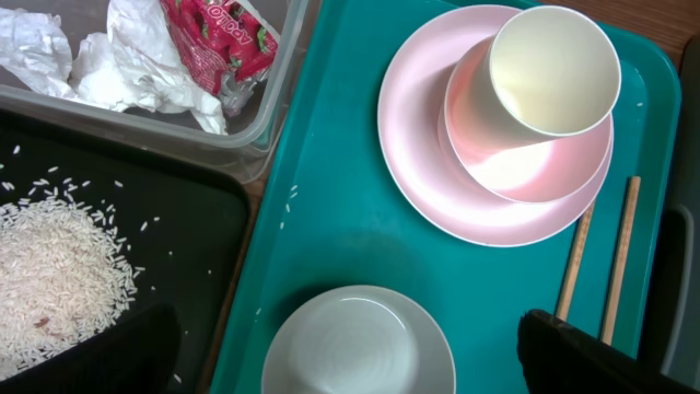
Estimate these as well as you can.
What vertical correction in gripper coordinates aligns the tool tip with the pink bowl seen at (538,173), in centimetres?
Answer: down 3.3cm
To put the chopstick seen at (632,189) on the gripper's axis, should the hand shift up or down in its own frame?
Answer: down
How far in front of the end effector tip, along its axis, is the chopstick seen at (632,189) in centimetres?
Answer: 19.5cm
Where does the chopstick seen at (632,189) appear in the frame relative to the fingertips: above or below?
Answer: above
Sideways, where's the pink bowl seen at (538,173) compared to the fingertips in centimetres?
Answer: right 14.8cm
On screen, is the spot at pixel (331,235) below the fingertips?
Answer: no
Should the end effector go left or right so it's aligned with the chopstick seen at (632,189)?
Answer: right
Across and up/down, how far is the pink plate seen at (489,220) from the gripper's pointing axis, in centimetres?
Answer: right 10.5cm; down 6.2cm
